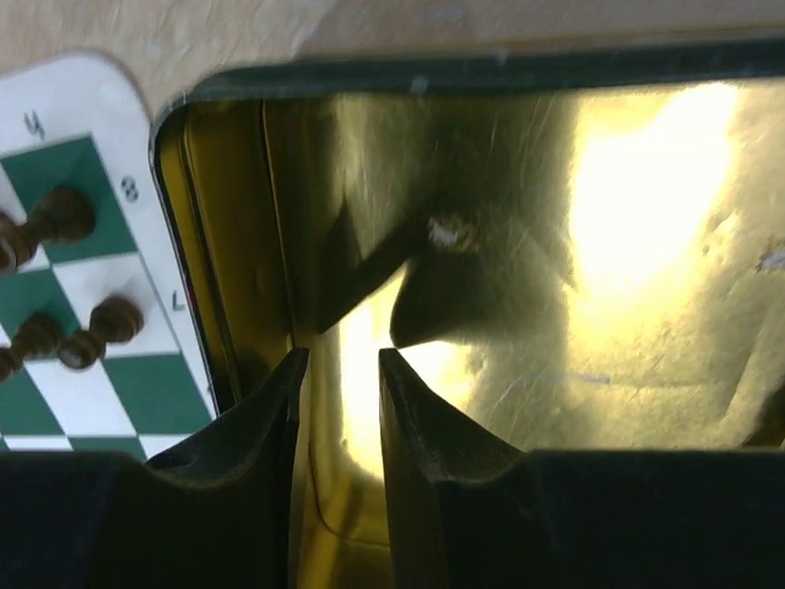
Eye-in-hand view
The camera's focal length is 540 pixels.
Please report the distance between the lens and the dark pawn at [117, 322]. Answer in inches. Tell me briefly.
Answer:
The depth of the dark pawn at [117, 322] is 6.8 inches.
For the next grasp on the dark pawn at [117, 322], shift left or shift right? Tell me briefly.
Answer:
Relative to my fingers, the dark pawn at [117, 322] is on my left.
Tell me the along-axis distance from the gripper's tips to the board at [42, 129]. Answer in inches. Tell me briefly.
Answer:
Along the tool axis, the board at [42, 129] sits beyond the tool tip by 2.1 inches.
